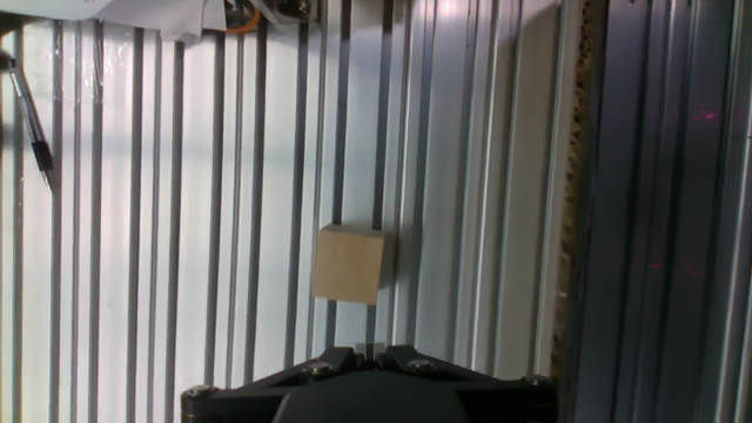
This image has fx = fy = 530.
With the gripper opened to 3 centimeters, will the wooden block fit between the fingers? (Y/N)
N
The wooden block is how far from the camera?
46.2 centimeters
